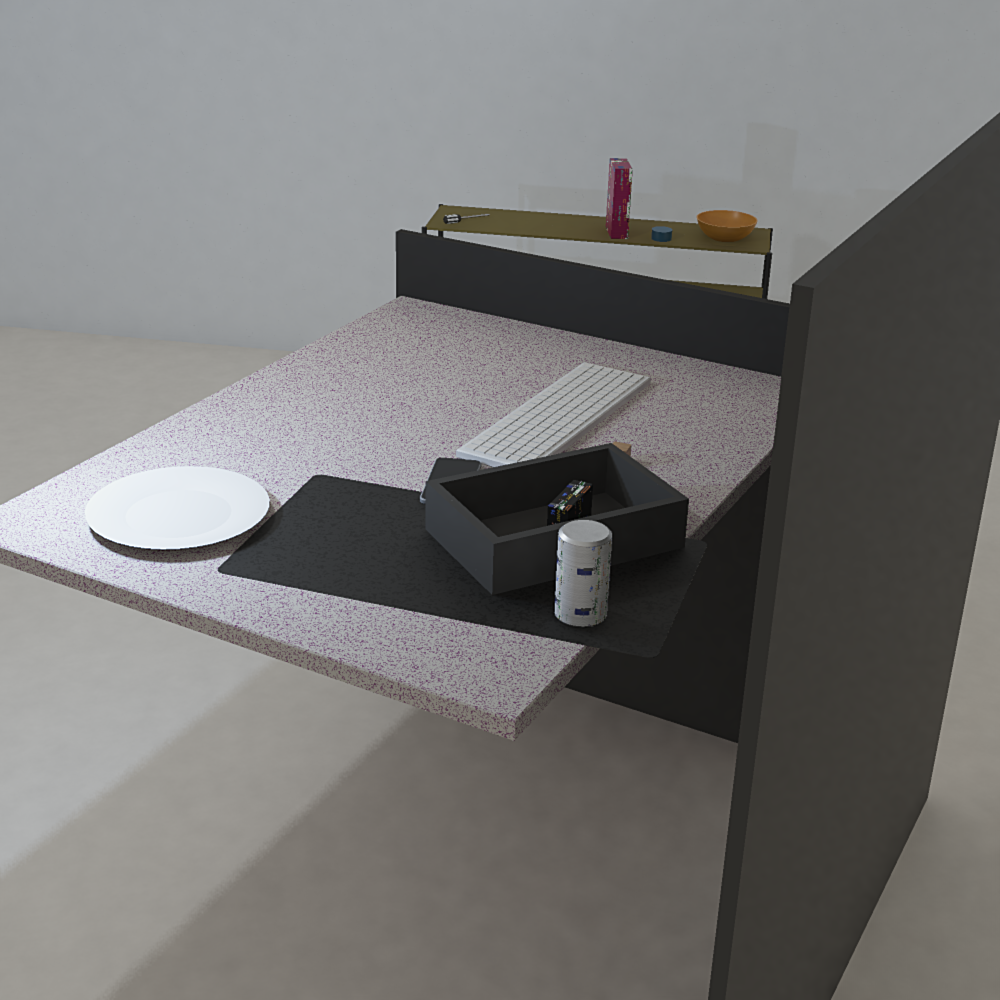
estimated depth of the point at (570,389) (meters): 2.54
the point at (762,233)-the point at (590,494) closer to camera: point at (590,494)
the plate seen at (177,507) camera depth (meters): 2.15
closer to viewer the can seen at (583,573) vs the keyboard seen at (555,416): can
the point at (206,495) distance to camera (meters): 2.18
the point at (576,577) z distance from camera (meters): 1.86
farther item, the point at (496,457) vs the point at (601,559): point at (496,457)
